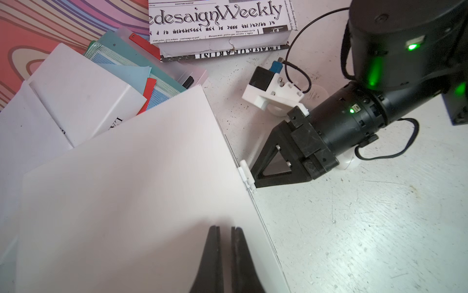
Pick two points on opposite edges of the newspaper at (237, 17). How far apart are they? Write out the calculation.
Real size ≈ 25.1 cm
Edges: (149, 21), (294, 16)
Apparent size = √((294 - 149)² + (21 - 16)²) = 145 px
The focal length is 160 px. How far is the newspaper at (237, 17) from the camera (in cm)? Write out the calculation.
Depth = focal length · real size / apparent size = 160 · 25.1 / 145 = 27.7 cm
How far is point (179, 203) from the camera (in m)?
0.11
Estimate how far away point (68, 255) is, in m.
0.11
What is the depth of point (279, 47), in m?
0.32
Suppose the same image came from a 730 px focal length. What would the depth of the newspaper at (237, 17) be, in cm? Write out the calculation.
Depth = focal length · real size / apparent size = 730 · 25.1 / 145 = 126.4 cm
